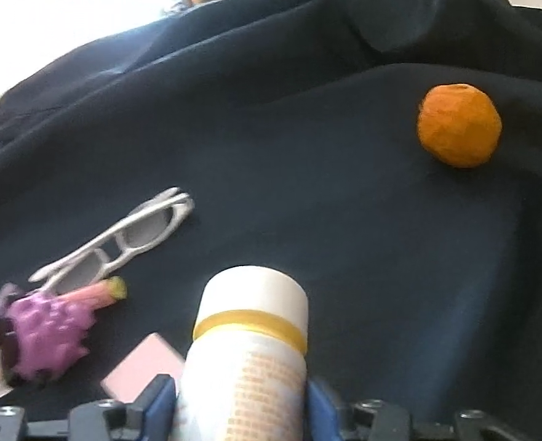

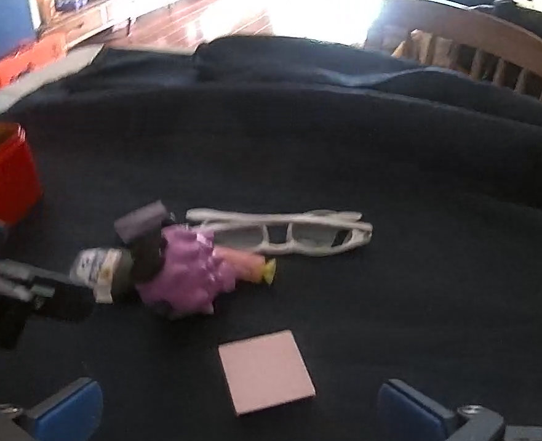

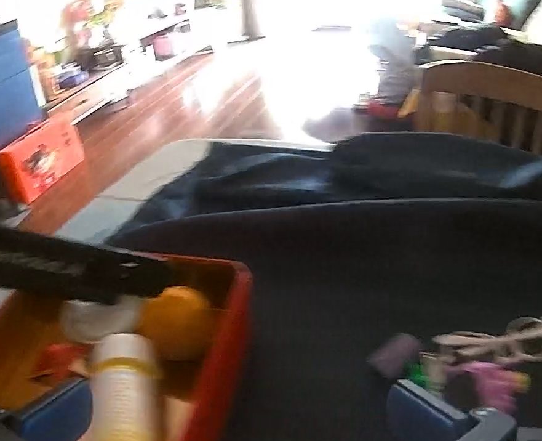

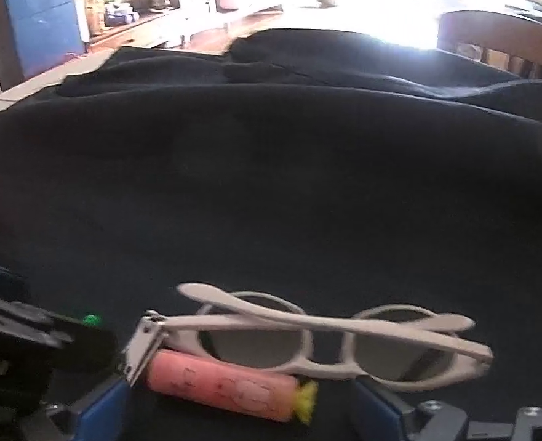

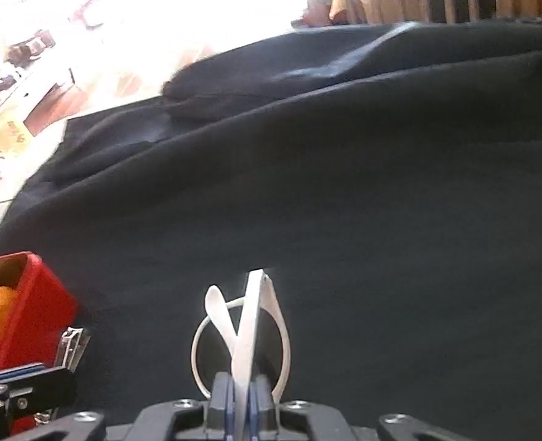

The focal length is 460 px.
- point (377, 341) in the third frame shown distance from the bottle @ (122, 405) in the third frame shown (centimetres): 20
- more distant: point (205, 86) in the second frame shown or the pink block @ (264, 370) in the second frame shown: point (205, 86) in the second frame shown
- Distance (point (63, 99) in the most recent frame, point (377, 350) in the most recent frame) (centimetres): 310
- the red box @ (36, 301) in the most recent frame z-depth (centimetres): 30
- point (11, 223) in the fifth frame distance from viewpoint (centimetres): 42
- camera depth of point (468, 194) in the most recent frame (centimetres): 31
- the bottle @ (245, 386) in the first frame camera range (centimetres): 12
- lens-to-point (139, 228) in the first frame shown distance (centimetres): 29
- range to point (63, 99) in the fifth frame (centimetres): 284
